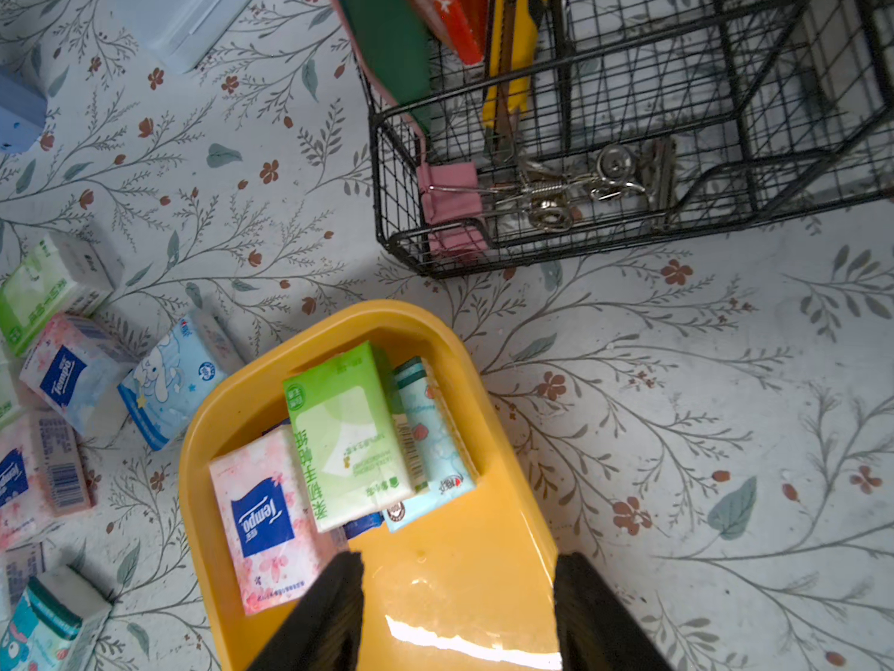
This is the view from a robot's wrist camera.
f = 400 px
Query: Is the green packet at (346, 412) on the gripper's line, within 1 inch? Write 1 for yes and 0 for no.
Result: 0
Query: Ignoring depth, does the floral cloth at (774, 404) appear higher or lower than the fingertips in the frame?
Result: Higher
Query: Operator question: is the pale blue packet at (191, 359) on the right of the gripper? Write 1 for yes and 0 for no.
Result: 0
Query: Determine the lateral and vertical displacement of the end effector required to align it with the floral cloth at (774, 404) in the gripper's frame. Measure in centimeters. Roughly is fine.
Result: Right: 16 centimeters, then down: 3 centimeters
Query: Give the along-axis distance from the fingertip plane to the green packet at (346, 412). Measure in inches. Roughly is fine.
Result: 4 inches
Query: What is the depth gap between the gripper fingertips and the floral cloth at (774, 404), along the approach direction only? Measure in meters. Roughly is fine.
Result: 0.12 meters
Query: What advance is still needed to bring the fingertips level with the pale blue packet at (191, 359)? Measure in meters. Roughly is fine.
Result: 0.17 meters
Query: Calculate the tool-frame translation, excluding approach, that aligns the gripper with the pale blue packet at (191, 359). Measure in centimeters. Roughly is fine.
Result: Left: 18 centimeters, then down: 4 centimeters
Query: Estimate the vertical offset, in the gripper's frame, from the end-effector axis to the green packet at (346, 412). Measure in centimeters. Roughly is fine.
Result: Down: 3 centimeters
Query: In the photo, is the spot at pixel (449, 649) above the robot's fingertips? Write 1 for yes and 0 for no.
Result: 0
